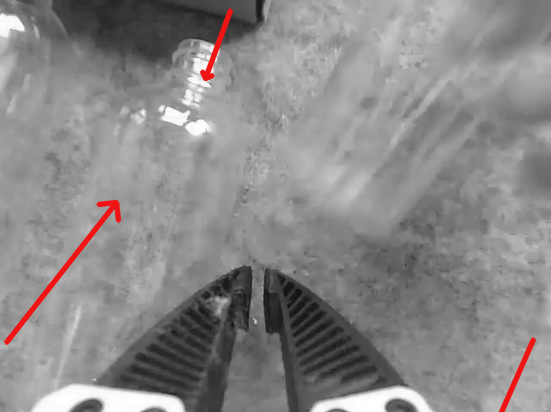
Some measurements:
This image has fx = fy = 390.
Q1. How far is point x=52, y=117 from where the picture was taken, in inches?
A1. about 5.4 inches

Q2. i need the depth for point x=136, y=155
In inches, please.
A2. about 5.4 inches

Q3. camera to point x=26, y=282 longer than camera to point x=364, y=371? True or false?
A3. true

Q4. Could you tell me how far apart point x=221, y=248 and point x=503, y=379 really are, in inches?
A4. about 4.2 inches

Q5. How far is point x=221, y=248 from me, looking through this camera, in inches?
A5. about 5.3 inches

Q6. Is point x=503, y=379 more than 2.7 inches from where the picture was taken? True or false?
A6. true

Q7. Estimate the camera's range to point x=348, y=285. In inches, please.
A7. about 5.3 inches

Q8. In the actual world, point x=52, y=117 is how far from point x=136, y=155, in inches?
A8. about 1.3 inches

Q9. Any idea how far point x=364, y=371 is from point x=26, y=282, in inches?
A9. about 4.4 inches

